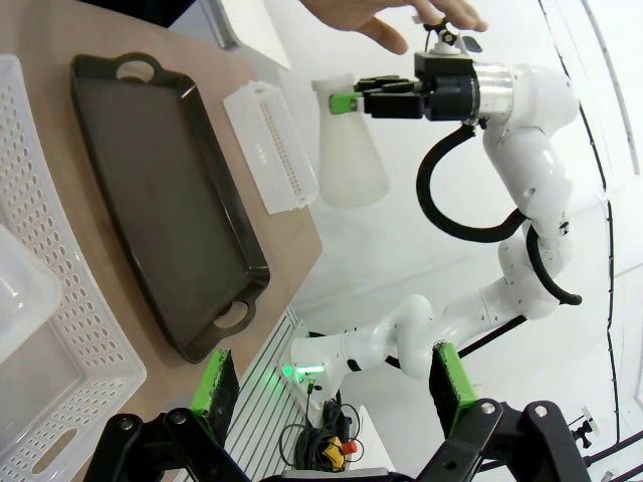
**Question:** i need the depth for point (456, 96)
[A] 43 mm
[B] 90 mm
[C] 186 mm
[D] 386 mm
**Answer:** [D]

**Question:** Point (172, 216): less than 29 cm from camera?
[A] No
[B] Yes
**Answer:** [A]

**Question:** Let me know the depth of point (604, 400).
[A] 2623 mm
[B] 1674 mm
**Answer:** [B]

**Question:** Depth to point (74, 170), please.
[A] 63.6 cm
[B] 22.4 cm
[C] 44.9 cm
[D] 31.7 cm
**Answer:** [D]

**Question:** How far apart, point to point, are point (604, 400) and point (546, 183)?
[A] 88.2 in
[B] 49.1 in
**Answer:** [A]

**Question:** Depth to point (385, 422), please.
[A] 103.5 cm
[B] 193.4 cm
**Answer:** [B]

